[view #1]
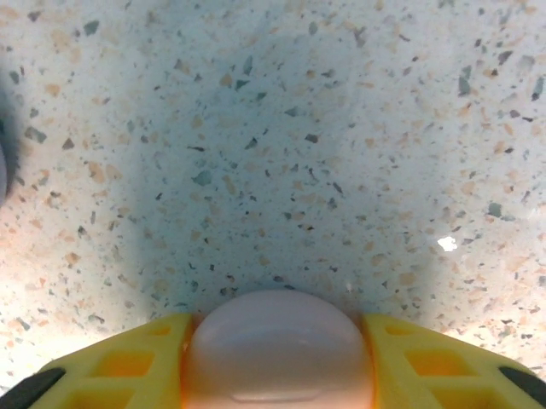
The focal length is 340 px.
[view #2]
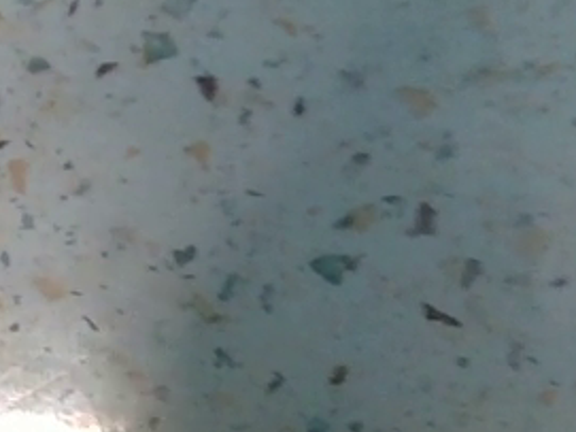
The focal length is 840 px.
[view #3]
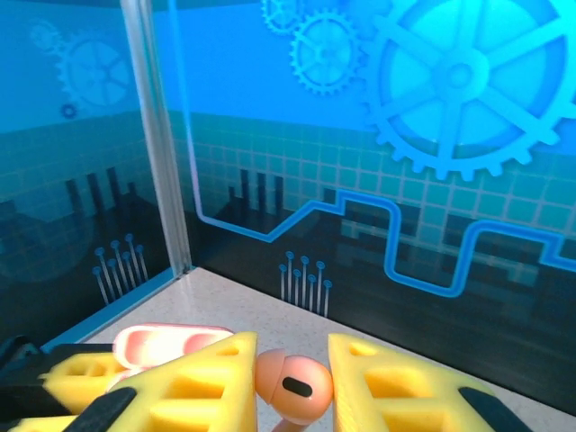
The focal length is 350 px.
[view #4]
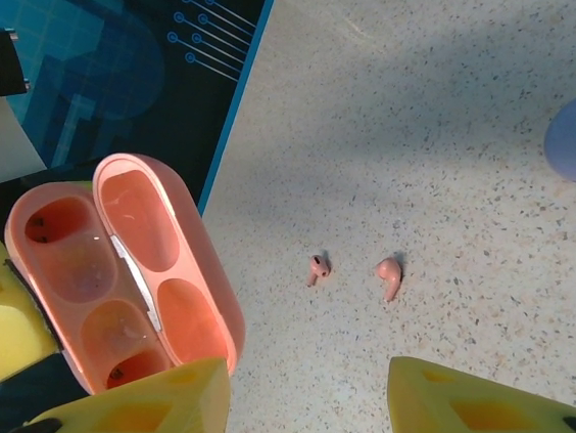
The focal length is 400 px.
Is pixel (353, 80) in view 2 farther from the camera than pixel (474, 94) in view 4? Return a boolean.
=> False
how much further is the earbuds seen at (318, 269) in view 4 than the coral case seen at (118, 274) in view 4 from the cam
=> 0.253 m.
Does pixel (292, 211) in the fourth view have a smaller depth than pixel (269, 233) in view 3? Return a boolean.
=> True
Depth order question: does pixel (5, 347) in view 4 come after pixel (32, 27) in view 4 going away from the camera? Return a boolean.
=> False
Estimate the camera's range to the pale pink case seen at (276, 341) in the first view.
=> 0.072 m.
